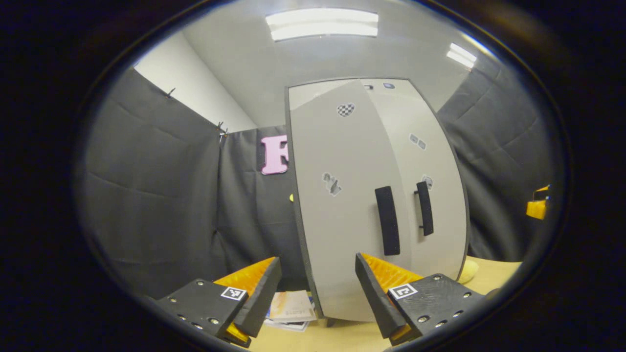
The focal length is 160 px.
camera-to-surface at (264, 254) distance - 813mm
